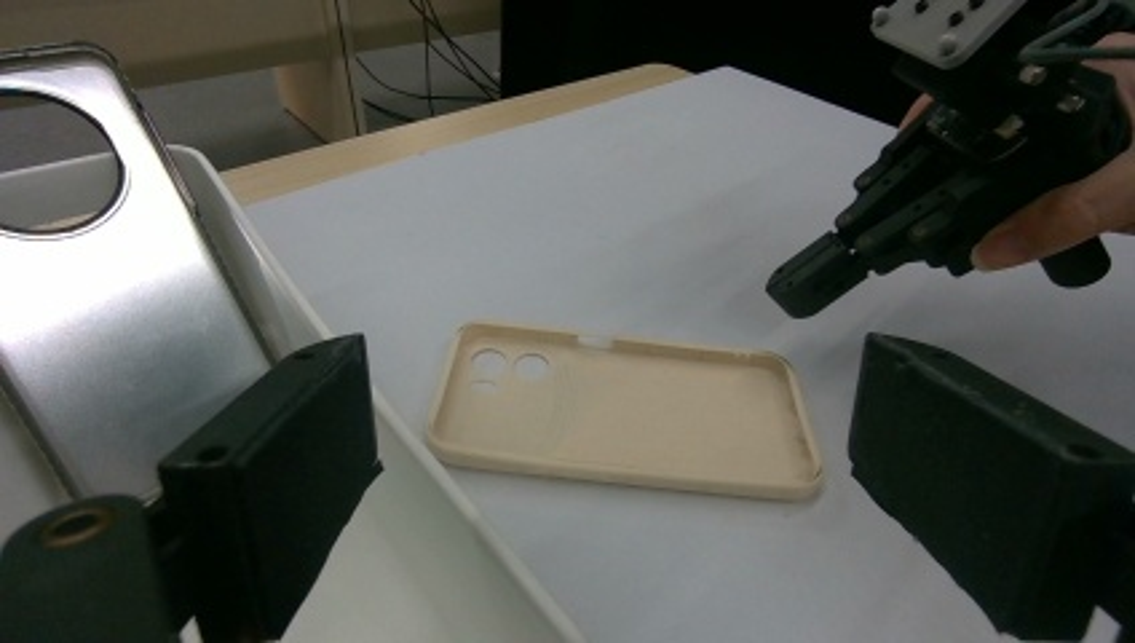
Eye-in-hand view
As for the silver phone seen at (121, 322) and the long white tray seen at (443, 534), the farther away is the silver phone.
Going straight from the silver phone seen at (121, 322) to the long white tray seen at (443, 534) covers 16.6 centimetres.
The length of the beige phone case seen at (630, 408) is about 17.1 centimetres.
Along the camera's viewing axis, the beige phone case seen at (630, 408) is 26.9 centimetres out.
